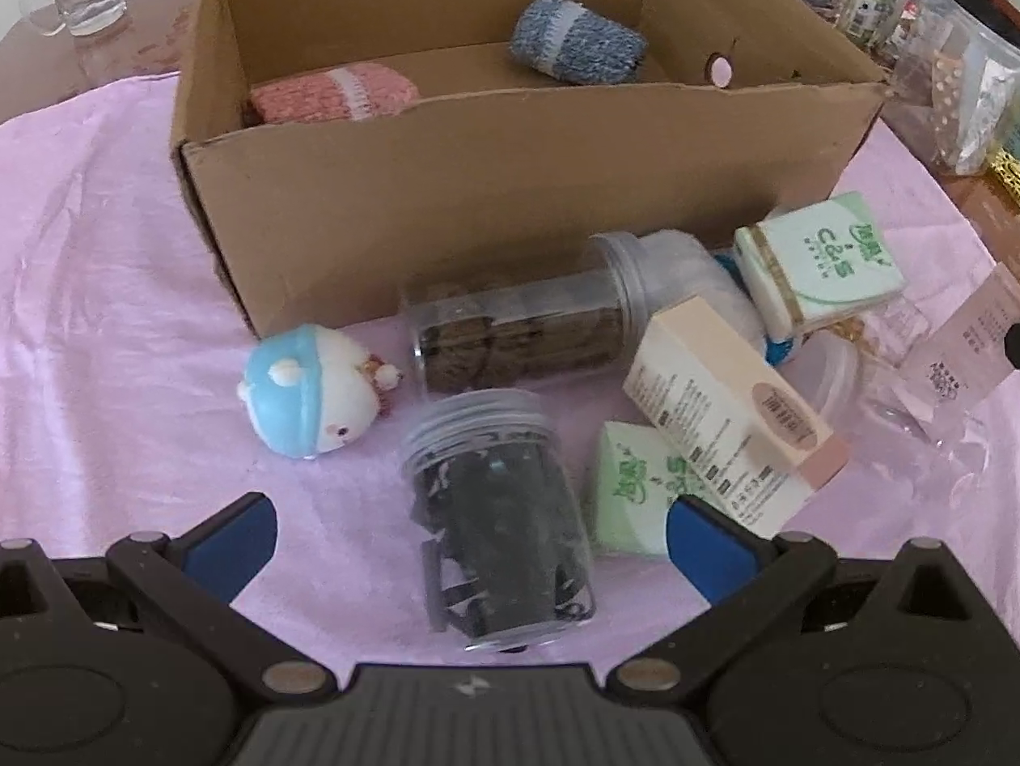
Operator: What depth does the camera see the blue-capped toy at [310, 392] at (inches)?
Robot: Roughly 7.3in.
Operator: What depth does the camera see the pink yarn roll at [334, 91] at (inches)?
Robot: Roughly 11.1in.
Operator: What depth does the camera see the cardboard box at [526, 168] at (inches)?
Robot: Roughly 7.6in.
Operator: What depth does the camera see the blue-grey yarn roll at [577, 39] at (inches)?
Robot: Roughly 12.6in.
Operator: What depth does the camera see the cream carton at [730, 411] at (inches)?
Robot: Roughly 6.7in.
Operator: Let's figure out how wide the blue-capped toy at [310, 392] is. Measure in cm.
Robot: Roughly 4.7cm.
